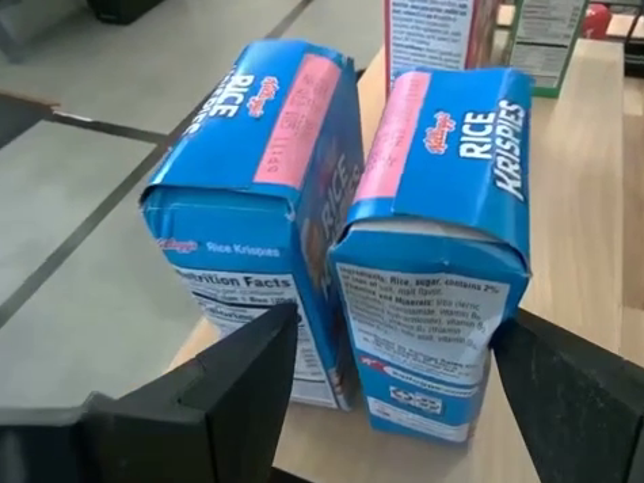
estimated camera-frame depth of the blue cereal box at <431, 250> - 8.7 centimetres
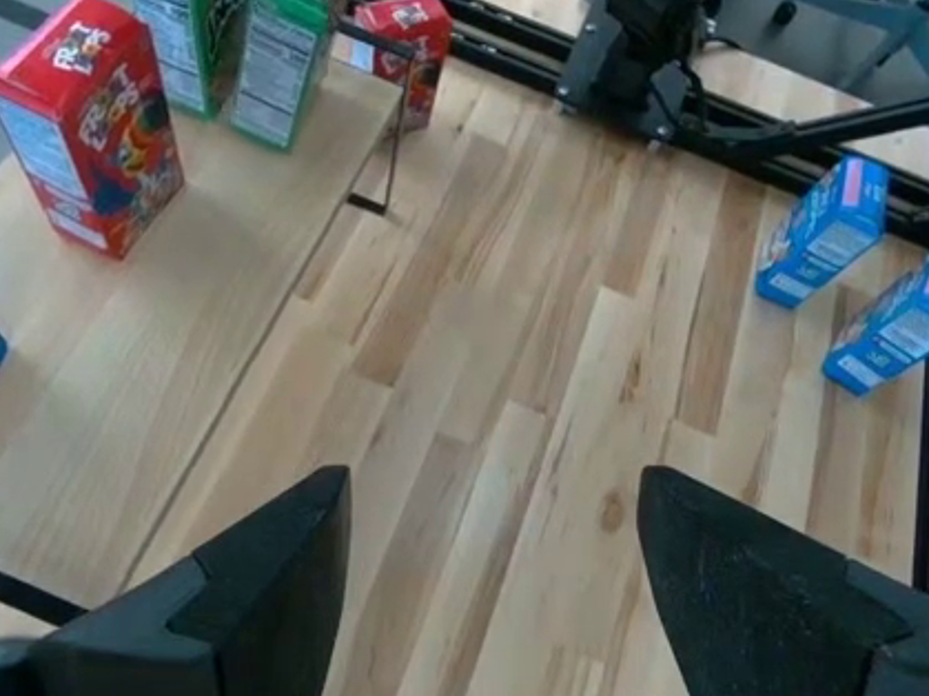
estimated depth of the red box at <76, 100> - 32.7 centimetres
